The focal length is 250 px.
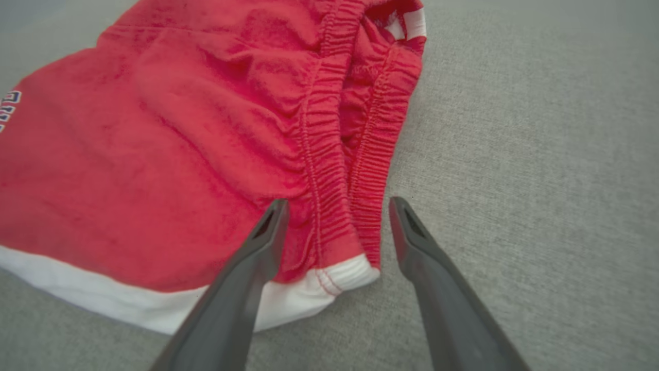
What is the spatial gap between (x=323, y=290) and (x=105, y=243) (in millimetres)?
104

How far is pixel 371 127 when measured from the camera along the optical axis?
0.121 meters

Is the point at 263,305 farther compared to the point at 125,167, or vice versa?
the point at 125,167

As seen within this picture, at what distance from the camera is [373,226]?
113mm

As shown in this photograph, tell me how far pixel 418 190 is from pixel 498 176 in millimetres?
42

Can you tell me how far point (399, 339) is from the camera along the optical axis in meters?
0.096

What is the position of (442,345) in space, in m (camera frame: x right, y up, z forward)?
(0.028, -0.040, 0.062)

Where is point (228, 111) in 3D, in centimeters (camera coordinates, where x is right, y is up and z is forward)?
(-5.1, 3.7, 12.7)

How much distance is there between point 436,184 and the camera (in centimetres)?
12.8

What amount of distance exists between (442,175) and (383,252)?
0.170 feet

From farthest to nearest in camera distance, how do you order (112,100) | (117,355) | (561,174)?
(112,100) → (561,174) → (117,355)

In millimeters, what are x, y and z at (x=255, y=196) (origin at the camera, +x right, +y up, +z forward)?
(-33, -5, 114)

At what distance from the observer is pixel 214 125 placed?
0.422ft

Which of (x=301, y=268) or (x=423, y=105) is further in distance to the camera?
(x=423, y=105)

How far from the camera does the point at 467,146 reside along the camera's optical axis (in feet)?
0.461

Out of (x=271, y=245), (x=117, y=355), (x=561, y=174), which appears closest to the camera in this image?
(x=271, y=245)

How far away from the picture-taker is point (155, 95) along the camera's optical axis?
139mm

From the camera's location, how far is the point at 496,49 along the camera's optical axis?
19.7cm

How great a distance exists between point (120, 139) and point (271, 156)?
91 millimetres

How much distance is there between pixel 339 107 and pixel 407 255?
7.5cm

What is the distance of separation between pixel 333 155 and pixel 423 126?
72 millimetres

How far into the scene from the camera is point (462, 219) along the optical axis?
11.8 cm
